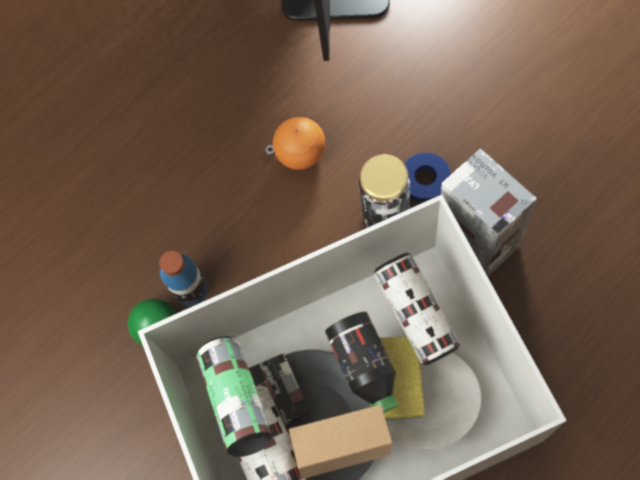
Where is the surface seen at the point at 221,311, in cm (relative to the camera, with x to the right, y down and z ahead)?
(-12.2, 8.9, 108.5)

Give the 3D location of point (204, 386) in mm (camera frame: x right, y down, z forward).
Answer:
(-155, 197, 1180)

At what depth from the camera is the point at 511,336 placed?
1015 millimetres

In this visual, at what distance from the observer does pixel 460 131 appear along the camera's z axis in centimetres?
128.3

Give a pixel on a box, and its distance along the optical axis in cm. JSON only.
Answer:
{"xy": [488, 209], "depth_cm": 105.6}

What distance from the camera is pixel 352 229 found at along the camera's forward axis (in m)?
1.244

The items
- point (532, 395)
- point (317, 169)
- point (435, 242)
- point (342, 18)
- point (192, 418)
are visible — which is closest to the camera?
point (532, 395)

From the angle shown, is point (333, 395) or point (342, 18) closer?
point (333, 395)

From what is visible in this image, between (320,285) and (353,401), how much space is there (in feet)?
0.517

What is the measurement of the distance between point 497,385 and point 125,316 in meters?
0.518

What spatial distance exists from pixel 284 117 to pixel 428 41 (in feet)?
0.823

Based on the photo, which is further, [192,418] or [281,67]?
[281,67]

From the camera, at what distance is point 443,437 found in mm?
1092

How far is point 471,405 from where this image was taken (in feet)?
3.644

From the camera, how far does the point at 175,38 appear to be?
54.45 inches

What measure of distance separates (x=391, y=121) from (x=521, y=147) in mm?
193

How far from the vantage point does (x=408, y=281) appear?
106.6 centimetres

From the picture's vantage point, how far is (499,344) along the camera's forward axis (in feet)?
3.592
